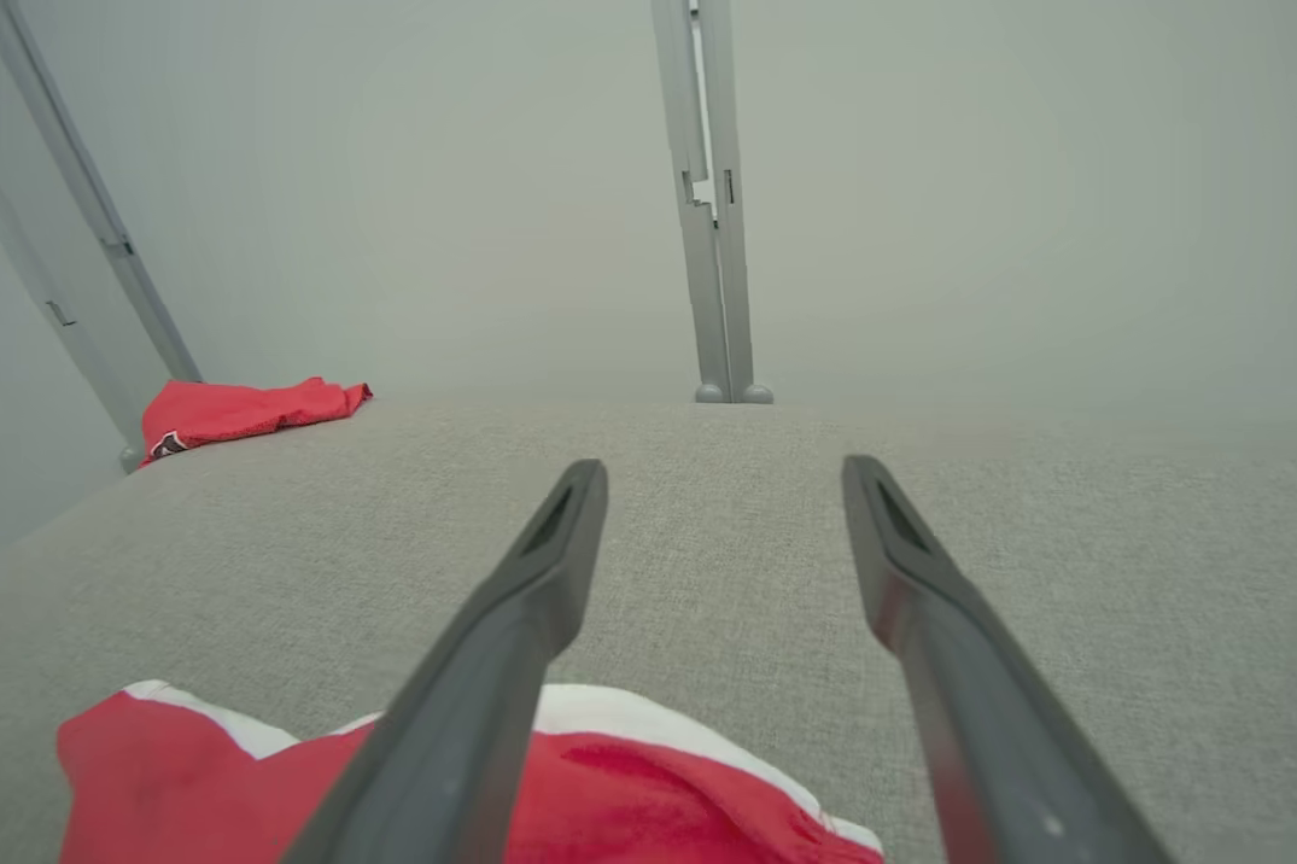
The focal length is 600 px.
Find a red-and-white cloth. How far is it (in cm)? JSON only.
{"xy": [661, 765], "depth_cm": 16.3}
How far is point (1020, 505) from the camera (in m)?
0.31
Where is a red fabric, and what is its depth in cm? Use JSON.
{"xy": [200, 413], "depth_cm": 54.3}
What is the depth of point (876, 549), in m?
0.09
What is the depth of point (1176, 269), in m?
0.57
